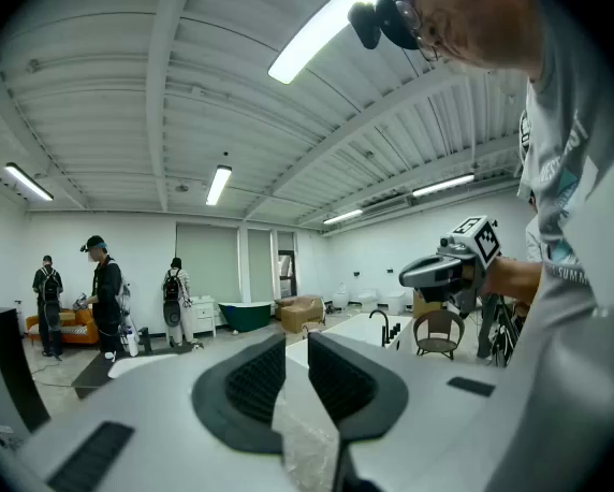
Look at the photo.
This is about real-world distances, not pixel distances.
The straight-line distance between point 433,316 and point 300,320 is 2.2 metres.
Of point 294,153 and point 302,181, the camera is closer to point 294,153.
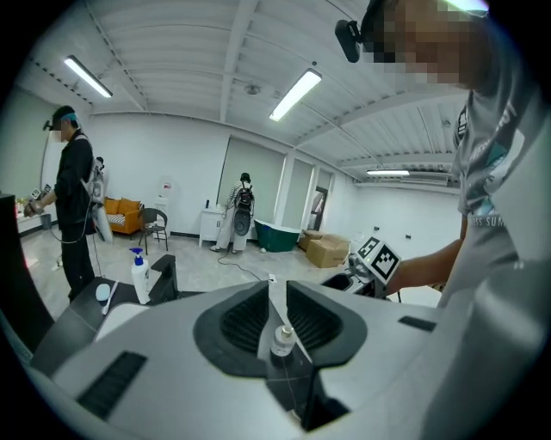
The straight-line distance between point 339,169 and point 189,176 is 4.3 metres.
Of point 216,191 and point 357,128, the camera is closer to point 357,128.
